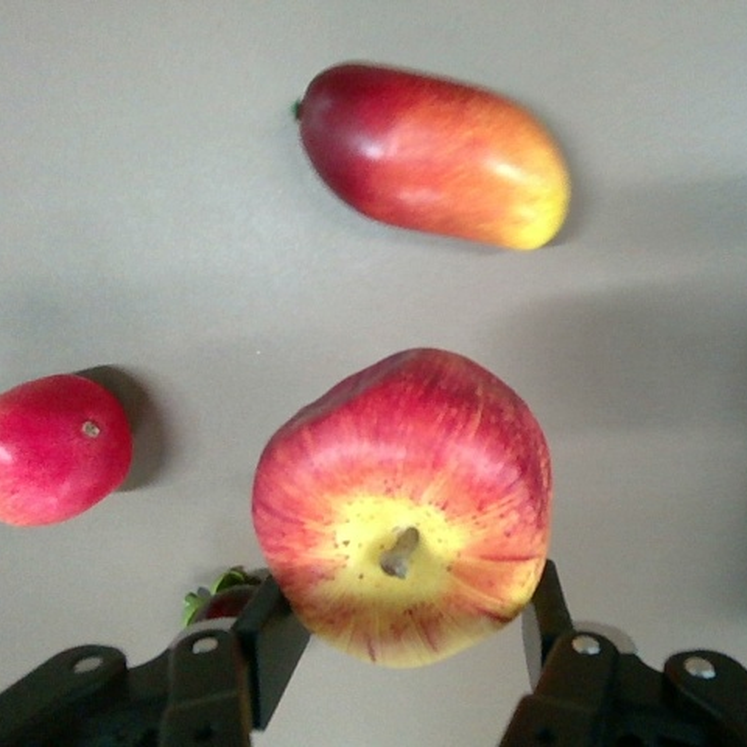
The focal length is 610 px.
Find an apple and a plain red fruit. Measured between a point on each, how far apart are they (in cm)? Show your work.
Apple: pixel (402, 506), depth ≈ 11.9 cm
Plain red fruit: pixel (42, 447), depth ≈ 28.4 cm
Offset across the image ≈ 18.5 cm
Depth offset = 28.4 − 11.9 = 16.5 cm
Straight-line distance = √(offset across the image² + depth offset²) = √(18.5² + 16.5²) = 24.8 cm
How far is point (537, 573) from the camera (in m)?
0.129
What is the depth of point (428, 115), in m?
0.236
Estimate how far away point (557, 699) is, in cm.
9.3
